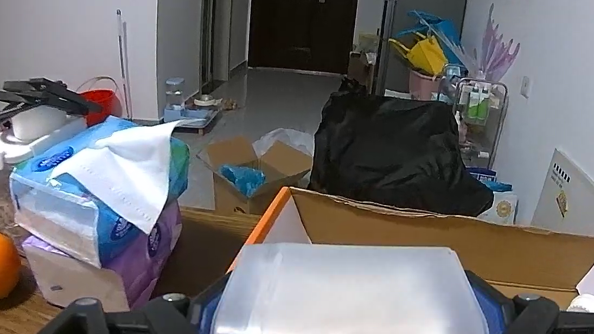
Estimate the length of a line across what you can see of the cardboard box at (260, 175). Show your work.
Physical size: about 36.0 cm
Edges: (213, 174), (301, 177)
Size in the image = sqrt((301 - 213)^2 + (177 - 174)^2) = 88 px
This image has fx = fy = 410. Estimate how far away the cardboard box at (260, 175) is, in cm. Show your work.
Distance from the camera = focal length * physical size / size in the image = 410 * 36.0 / 88 = 167.7 cm
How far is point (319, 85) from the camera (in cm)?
386.3
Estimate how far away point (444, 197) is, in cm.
126.2
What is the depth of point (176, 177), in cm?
31.3
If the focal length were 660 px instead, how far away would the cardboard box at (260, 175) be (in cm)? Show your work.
Distance from the camera = focal length * physical size / size in the image = 660 * 36.0 / 88 = 270.0 cm
